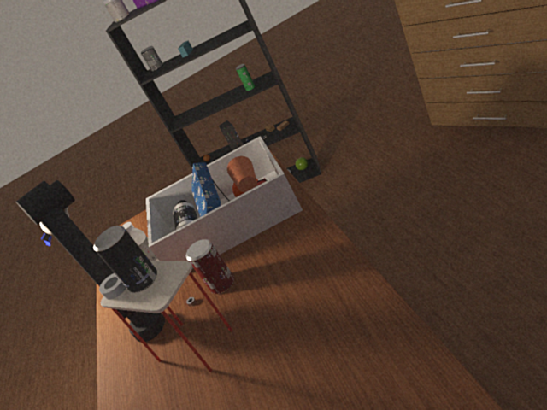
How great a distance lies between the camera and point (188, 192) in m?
1.45

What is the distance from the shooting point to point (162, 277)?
0.94m

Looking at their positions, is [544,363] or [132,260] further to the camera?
[544,363]

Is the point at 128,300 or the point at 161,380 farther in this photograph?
the point at 161,380

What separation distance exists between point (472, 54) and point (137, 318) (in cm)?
196.2

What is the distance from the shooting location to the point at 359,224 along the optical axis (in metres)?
2.39

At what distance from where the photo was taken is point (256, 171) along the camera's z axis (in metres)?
1.48

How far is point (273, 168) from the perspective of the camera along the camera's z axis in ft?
4.88

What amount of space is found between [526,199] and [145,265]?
1717 millimetres

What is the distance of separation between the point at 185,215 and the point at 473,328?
1068mm

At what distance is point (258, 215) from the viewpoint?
1.25 meters

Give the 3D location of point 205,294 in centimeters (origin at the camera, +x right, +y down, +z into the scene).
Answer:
(-13.5, 17.7, 98.3)

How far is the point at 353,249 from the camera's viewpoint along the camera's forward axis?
3.568 ft

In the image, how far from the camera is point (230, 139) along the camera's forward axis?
273.1 cm

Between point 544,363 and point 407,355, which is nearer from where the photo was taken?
point 407,355

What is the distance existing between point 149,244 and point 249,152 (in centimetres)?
40.8

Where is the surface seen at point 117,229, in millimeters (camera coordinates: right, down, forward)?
(-287, 45, 899)

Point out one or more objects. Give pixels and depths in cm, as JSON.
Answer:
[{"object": "can", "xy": [210, 266], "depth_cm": 111.0}, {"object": "box", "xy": [204, 190], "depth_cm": 126.7}, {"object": "cup", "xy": [242, 173], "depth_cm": 127.0}]
